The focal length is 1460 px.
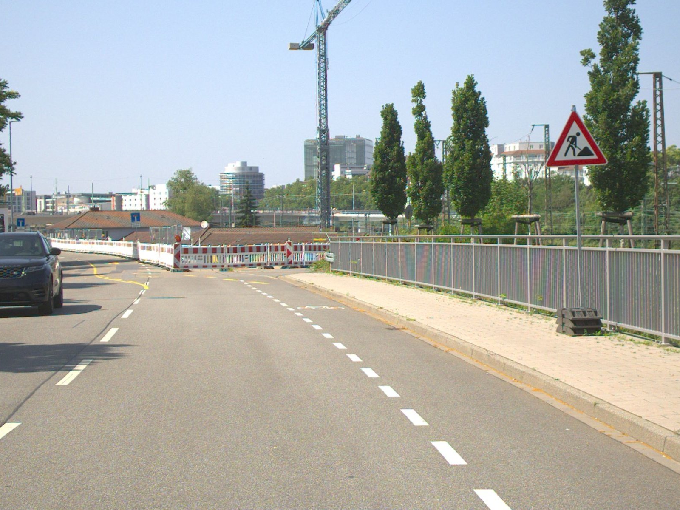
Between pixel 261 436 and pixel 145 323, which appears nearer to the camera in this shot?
pixel 261 436

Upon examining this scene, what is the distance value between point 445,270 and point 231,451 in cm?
2442

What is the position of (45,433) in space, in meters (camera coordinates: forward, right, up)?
(11.16, -2.26, -1.36)

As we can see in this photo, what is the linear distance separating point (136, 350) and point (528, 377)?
19.0ft

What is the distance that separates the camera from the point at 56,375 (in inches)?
617

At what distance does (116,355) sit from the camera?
18.1 m

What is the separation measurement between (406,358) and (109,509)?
1005 cm

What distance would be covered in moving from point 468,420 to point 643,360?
4194 millimetres

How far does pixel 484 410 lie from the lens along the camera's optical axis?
497 inches

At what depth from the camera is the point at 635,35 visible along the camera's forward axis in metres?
25.8

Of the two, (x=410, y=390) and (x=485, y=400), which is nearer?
(x=485, y=400)

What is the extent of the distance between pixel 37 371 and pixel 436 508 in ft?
29.7

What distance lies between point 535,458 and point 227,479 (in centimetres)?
227

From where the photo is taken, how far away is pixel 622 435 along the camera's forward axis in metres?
11.1

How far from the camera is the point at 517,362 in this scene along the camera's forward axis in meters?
16.2

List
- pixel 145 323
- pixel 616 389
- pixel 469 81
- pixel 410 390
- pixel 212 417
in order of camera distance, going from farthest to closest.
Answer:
pixel 469 81 → pixel 145 323 → pixel 410 390 → pixel 616 389 → pixel 212 417

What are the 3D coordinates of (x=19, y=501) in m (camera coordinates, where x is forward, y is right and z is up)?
(8.30, -1.82, -1.39)

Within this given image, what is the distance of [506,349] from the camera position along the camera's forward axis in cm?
1790

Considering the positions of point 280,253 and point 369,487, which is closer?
point 369,487

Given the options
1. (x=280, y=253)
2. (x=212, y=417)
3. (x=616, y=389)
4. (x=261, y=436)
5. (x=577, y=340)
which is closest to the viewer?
(x=261, y=436)

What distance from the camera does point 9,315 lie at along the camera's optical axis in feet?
92.2

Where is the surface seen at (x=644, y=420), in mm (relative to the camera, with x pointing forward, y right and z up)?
(11153, 2333, -1258)

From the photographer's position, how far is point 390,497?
28.0ft
